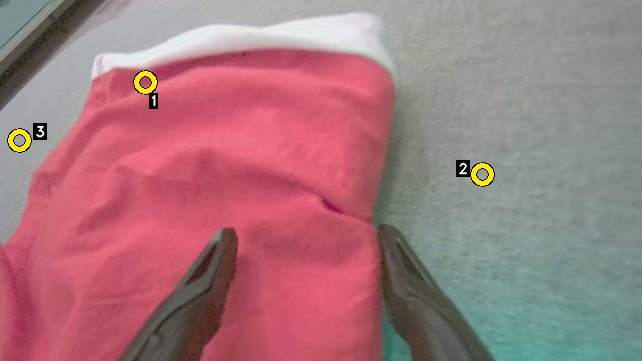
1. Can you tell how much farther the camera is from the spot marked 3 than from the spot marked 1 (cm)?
13.6cm
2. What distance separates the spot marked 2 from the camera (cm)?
11.2cm
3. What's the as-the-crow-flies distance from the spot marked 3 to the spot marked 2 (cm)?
36.1cm
